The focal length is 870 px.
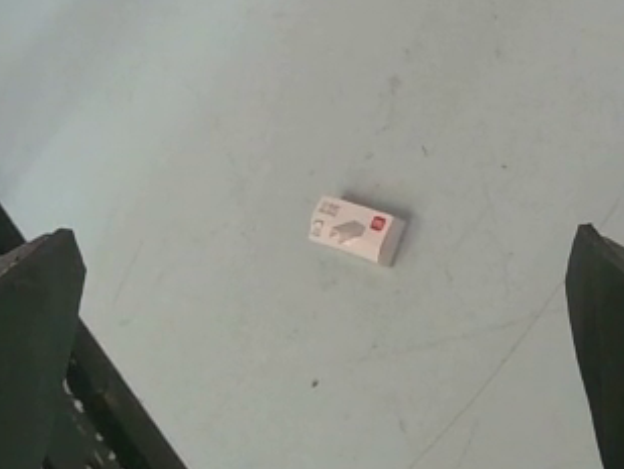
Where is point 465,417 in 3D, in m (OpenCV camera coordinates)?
(0.082, 0.096, 0.473)

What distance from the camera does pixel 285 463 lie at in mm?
518

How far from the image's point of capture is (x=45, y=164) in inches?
27.95

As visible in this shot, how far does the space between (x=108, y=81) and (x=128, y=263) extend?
0.552 ft

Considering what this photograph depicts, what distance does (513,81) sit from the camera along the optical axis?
0.52m

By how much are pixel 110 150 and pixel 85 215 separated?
0.176ft

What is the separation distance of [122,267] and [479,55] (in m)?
0.29

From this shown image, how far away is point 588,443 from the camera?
437 mm

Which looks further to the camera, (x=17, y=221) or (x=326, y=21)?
(x=17, y=221)

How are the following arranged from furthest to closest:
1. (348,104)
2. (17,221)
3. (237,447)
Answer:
(17,221), (348,104), (237,447)

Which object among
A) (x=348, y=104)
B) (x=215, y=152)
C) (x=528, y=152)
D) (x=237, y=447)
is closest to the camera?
(x=528, y=152)

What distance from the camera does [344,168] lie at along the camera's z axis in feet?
1.85

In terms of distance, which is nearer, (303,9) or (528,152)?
(528,152)

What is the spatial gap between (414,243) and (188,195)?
7.21 inches

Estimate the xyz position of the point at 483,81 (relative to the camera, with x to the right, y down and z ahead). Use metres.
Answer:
(0.106, -0.095, 0.531)

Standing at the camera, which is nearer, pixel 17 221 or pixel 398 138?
pixel 398 138

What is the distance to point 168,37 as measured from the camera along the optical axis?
68.7 cm

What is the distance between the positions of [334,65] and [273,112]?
0.05 metres

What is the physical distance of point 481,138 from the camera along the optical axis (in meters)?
0.52

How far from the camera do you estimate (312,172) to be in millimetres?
574

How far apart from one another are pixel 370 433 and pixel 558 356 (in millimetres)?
114

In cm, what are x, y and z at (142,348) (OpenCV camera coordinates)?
(-11.4, 7.5, 59.8)

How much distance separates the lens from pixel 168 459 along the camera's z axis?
56.2cm
